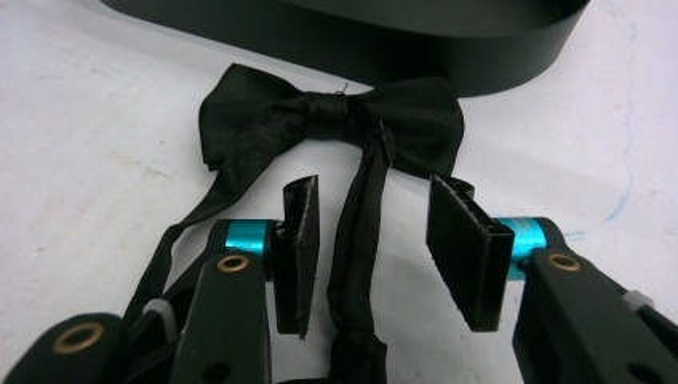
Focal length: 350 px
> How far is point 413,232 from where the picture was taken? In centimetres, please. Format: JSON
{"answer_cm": 11.8}
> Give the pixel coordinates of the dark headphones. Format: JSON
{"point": null}
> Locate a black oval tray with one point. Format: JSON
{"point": [400, 48]}
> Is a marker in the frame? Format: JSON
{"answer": false}
